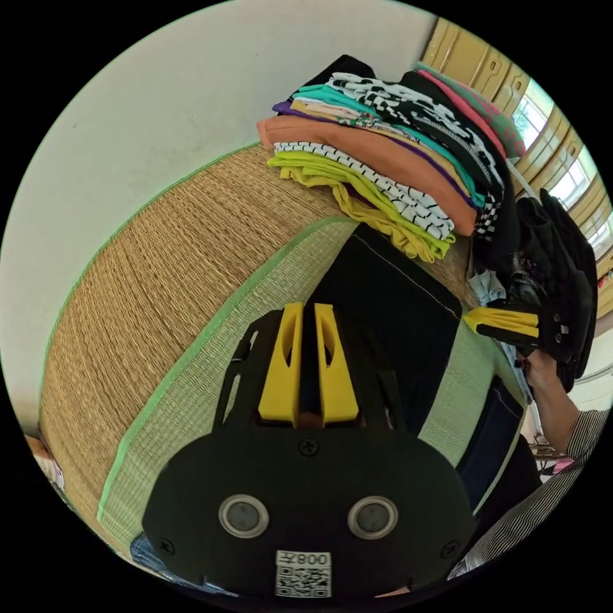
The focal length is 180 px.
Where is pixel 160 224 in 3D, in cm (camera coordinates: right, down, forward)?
(-27.4, -16.1, 23.6)

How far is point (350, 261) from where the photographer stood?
264mm

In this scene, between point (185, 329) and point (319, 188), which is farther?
point (319, 188)

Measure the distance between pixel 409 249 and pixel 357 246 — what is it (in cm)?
9.3

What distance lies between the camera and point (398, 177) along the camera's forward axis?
220 mm

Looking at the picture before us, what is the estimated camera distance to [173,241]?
233mm

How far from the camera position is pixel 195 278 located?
8.85 inches

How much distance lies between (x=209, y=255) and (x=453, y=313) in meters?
0.419

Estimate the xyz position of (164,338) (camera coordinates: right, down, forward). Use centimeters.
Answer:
(-20.1, 3.6, 19.9)

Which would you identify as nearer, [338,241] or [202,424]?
[202,424]

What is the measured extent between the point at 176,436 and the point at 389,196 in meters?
0.484

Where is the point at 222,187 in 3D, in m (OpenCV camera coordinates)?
(-0.171, -0.244, 0.275)

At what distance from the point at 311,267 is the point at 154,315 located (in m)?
0.244

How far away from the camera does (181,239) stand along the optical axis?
23.6cm

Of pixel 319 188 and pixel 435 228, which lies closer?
pixel 435 228

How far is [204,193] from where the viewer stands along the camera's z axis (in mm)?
267

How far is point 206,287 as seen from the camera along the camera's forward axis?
225 millimetres

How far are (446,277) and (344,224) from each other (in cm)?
23.1

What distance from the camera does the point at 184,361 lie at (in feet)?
0.643

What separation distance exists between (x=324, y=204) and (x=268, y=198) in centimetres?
10.3

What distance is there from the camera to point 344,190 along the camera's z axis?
270 millimetres
